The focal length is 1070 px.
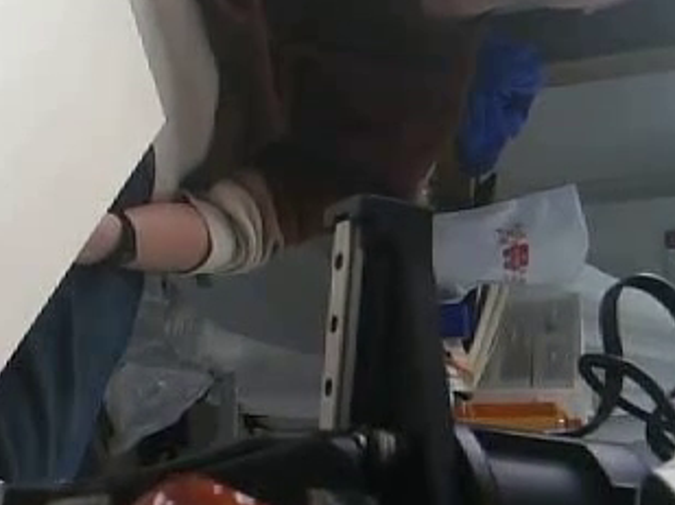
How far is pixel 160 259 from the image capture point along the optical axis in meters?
1.170

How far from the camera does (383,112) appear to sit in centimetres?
128.2

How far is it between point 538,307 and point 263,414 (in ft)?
2.598

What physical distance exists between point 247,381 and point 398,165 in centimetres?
153.8

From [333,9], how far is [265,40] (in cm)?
8.4

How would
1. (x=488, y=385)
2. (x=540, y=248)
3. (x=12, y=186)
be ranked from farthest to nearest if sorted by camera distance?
(x=488, y=385)
(x=540, y=248)
(x=12, y=186)

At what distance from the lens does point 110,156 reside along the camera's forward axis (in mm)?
740

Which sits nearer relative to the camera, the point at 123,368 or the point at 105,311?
the point at 105,311

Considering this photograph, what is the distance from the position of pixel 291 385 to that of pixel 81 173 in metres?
2.088

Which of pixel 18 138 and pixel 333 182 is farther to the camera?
pixel 333 182

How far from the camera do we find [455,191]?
212.6 cm

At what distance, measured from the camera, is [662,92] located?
4.463 meters

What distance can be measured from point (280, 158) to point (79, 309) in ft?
1.102

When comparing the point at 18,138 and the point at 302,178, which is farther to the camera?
the point at 302,178

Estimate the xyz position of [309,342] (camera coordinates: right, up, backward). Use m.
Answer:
(-0.069, -0.221, -2.651)

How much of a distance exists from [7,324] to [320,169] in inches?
29.40

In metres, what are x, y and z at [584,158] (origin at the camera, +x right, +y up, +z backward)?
(1.026, 0.393, -4.753)

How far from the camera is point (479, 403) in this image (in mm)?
2221

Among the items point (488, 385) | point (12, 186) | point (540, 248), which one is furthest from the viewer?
point (488, 385)

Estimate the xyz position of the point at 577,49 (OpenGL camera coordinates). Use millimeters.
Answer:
(743, 636, -3556)

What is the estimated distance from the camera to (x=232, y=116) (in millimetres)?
1240

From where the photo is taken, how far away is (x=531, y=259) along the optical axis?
2091mm

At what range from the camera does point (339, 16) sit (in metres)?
1.227
